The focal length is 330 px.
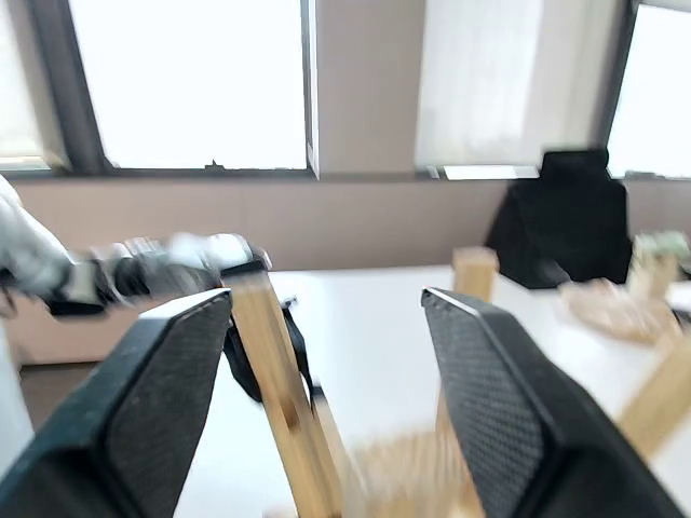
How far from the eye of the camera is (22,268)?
0.327 metres

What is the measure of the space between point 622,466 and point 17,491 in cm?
8.2

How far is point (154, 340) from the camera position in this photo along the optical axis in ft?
0.214

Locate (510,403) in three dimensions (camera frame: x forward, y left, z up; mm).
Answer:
(60, -31, -23)

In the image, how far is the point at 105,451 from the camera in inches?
2.03

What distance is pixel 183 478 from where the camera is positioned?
73mm

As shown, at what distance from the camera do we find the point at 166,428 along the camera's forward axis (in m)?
0.067

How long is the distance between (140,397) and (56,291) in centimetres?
40.8

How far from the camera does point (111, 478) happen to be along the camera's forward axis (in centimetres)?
5.4

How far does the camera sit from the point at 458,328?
0.079 meters

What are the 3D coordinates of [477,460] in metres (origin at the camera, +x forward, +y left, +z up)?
(0.072, -0.030, -0.040)

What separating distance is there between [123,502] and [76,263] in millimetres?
417

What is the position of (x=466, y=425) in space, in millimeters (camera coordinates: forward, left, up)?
(75, -29, -34)

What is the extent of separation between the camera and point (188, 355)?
0.246 ft

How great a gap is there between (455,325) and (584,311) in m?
0.662

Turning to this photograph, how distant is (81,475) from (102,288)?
1.283ft

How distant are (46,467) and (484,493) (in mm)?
78

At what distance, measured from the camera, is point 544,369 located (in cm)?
5.9
